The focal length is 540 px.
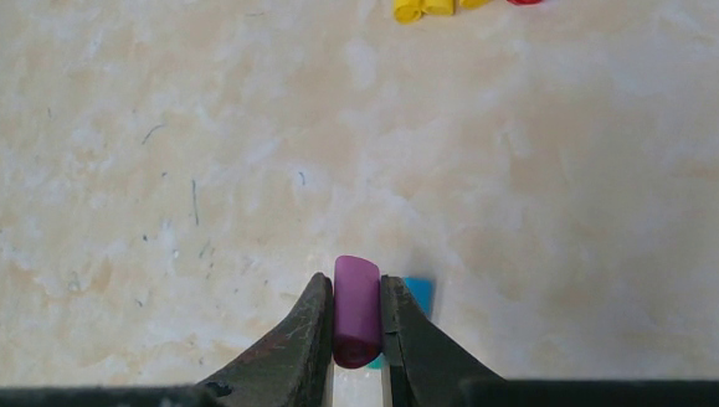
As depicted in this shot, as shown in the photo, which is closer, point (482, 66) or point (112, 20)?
point (482, 66)

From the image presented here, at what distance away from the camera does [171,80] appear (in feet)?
0.983

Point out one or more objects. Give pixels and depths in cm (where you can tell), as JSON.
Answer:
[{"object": "purple cap", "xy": [355, 302], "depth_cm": 13.3}, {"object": "teal cap", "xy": [422, 292]}]

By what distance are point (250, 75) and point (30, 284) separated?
0.645 feet

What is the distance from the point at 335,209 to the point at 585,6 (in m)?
0.125

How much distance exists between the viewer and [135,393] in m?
0.034

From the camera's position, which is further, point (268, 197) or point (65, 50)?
point (65, 50)

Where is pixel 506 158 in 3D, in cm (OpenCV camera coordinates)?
(5.5, -1.7, 20.0)

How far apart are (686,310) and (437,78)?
0.406 ft

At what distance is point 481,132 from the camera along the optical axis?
20.6 centimetres

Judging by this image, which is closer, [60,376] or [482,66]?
[482,66]

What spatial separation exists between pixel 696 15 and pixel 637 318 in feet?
0.338

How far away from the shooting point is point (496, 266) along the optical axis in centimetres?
19.4

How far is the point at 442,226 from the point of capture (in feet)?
0.680

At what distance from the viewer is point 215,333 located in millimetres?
255

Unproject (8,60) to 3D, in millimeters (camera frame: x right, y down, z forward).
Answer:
(-251, -102, 391)

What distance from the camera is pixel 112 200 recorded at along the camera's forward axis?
1.009 feet

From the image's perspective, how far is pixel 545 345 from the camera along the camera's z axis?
18.1cm
